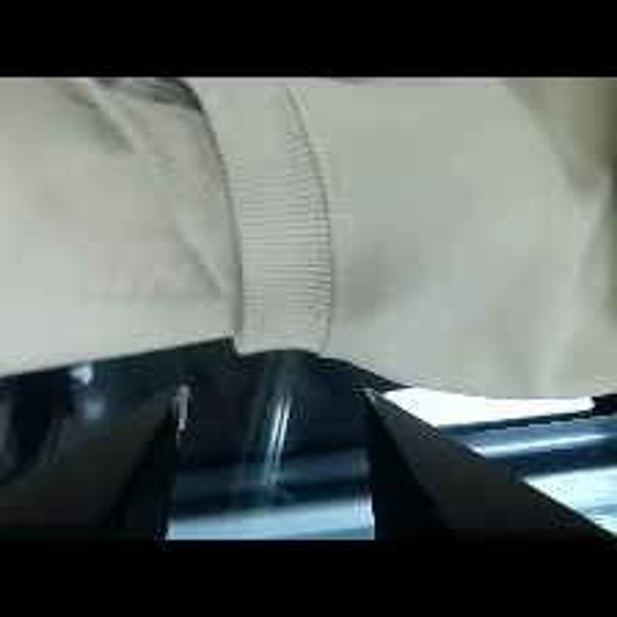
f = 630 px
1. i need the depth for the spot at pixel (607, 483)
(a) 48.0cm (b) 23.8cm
(b) 23.8cm
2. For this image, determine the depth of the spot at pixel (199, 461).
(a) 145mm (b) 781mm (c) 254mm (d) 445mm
(c) 254mm
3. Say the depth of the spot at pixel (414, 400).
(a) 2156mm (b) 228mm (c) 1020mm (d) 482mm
(b) 228mm
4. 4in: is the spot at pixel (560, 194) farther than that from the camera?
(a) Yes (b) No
(a) Yes
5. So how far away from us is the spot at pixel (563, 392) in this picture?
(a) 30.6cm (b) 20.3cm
(b) 20.3cm
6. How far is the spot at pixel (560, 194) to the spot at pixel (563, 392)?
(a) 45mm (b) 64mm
(b) 64mm
